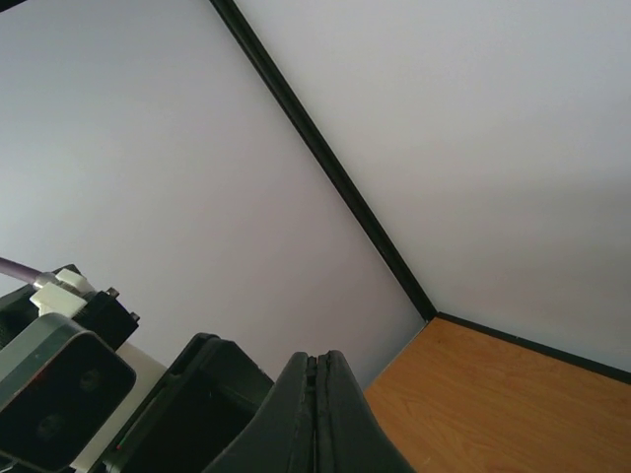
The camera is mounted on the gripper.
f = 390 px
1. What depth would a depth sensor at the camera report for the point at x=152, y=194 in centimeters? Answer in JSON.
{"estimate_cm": 68.8}
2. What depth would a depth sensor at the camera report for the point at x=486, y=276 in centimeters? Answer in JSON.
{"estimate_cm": 66.1}
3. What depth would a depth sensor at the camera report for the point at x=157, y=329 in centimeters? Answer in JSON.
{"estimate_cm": 70.2}
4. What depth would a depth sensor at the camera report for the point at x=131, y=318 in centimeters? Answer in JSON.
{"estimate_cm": 16.5}
